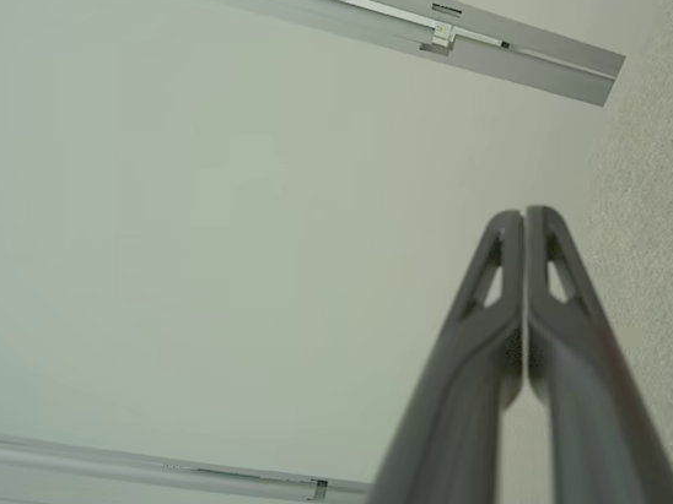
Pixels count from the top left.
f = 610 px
<question>Of the two, the spot at pixel <656, 313> and the spot at pixel <378, 34>, which is closest to the camera?
[A] the spot at pixel <378, 34>
[B] the spot at pixel <656, 313></question>
<answer>[B]</answer>
<question>Find the distance between the spot at pixel <12, 98> and the camera.
[A] 17.0 inches
[B] 72.5 inches
[C] 149.8 inches
[D] 35.1 inches</question>
<answer>[D]</answer>
<question>Which has the lower depth value, the spot at pixel <58, 107> or the spot at pixel <127, 465>?
[A] the spot at pixel <127, 465>
[B] the spot at pixel <58, 107></question>
<answer>[B]</answer>
<question>how far away is the spot at pixel <59, 471> from the camera in this shot
[A] 34.4 inches
[B] 20.5 inches
[C] 57.6 inches</question>
<answer>[C]</answer>
<question>What's the distance to the spot at pixel <502, 137> from the camera position?
[A] 130.5 inches
[B] 30.7 inches
[C] 63.3 inches
[D] 268.9 inches</question>
<answer>[B]</answer>
